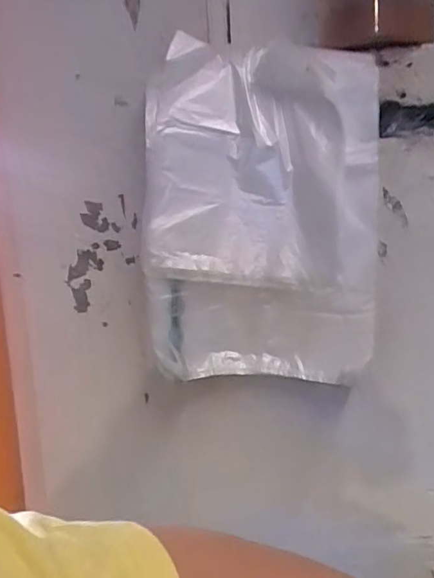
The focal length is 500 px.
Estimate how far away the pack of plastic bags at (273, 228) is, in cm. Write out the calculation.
Endpoints: (273, 44), (273, 375)
Physical size ≈ 35.1 cm
Apparent size = 375 - 44 = 331 px
Depth = focal length · physical size / apparent size = 500 · 35.1 / 331 = 53.0 cm
